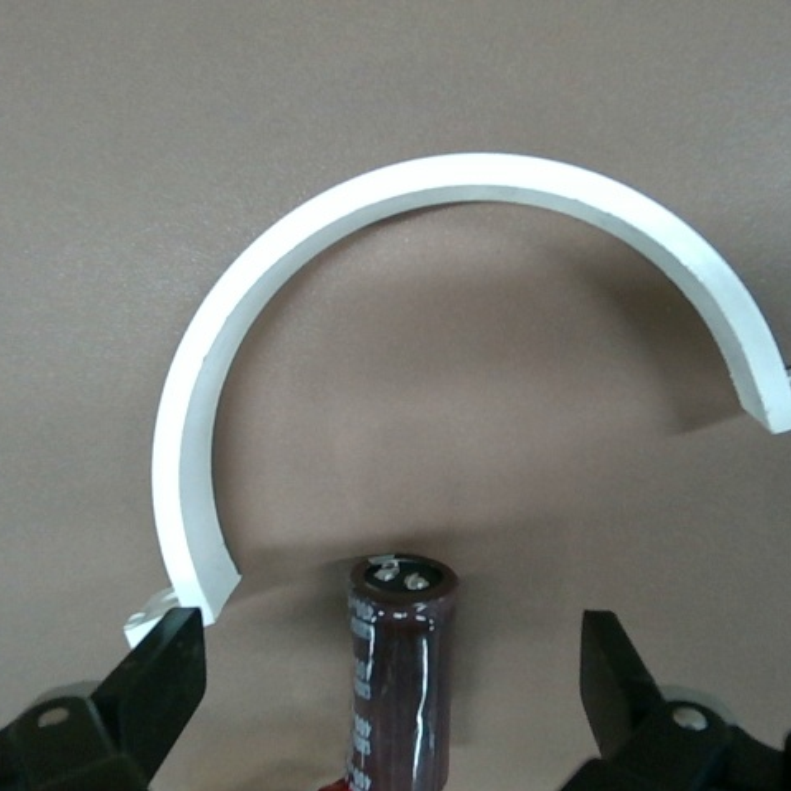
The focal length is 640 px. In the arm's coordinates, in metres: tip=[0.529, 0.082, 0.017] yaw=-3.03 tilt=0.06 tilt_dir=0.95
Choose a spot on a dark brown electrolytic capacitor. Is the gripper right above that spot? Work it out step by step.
Dark brown electrolytic capacitor: pixel (397, 667)
Where the gripper would land: (392, 645)
Offset right in the image ≈ 0.001 m
Offset up in the image ≈ -0.005 m
Image right, in the arm's axes = (cos(yaw), sin(yaw)) = (cos(-3.03), sin(-3.03)) = (-0.994, -0.111)
Image up, in the arm's axes = (-sin(yaw), cos(yaw)) = (0.111, -0.994)
Move = offset right × image right + offset up × image up = 0.001 × (-0.994, -0.111) + (-0.005) × (0.111, -0.994) = (-0.002, 0.005) m
New position = tip + move = (0.529, 0.082) + (-0.002, 0.005) = (0.527, 0.087) m
Distance to move = √((-0.002)² + 0.005²) = 0.005 m
Lined up (within 0.02 m)? 0.005 < 0.02, so yes
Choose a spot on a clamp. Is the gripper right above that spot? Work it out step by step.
Clamp: pixel (474, 177)
Where the gripper would land: (392, 645)
Offset right in the image ≈ 0.022 m
Offset up in the image ≈ 0.114 m
Image right, in the arm's axes = (cos(yaw), sin(yaw)) = (cos(-3.03), sin(-3.03)) = (-0.994, -0.111)
Image up, in the arm's axes = (-sin(yaw), cos(yaw)) = (0.111, -0.994)
Move = offset right × image right + offset up × image up = 0.022 × (-0.994, -0.111) + 0.114 × (0.111, -0.994) = (-0.009, -0.116) m
New position = tip + move = (0.529, 0.082) + (-0.009, -0.116) = (0.520, -0.034) m
Distance to move = √((-0.009)² + (-0.116)²) = 0.116 m
Lined up (within 0.02 m)? 0.116 ≥ 0.02, so no
